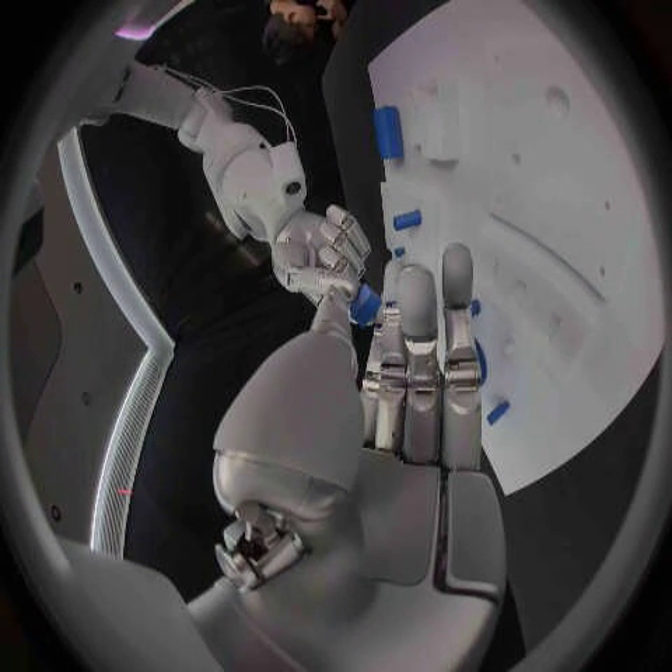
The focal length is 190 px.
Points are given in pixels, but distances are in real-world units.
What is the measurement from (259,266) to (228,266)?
0.200 meters

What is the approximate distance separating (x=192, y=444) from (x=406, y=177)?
3.934 feet

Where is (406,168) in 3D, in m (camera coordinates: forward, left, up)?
(0.213, -0.093, 0.184)

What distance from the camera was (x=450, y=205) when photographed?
0.535ft

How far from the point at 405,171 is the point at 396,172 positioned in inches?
1.03

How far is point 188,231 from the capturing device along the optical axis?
79.3 cm

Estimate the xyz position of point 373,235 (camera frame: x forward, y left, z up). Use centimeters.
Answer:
(48.0, -9.1, 21.6)

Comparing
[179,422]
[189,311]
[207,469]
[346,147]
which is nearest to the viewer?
[346,147]

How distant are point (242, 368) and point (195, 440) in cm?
42.1

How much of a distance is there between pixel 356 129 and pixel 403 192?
24.0 cm

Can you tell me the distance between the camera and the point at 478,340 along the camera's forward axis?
0.181 m

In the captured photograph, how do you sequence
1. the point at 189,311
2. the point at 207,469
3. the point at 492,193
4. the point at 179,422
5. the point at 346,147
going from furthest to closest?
the point at 189,311 → the point at 179,422 → the point at 207,469 → the point at 346,147 → the point at 492,193

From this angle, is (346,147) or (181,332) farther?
(181,332)

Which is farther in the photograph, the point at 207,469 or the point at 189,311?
the point at 189,311

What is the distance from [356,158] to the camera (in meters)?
0.400

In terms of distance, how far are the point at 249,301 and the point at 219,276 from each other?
0.978 feet

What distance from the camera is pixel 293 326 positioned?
1085 millimetres

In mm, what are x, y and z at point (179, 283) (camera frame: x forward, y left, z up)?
(1013, 1097, 290)

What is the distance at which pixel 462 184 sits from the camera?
0.134 metres

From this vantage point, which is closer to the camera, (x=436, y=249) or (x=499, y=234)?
(x=499, y=234)

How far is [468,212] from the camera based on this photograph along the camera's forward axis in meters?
0.142

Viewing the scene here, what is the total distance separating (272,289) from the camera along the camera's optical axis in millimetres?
1294

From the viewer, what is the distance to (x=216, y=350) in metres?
1.159
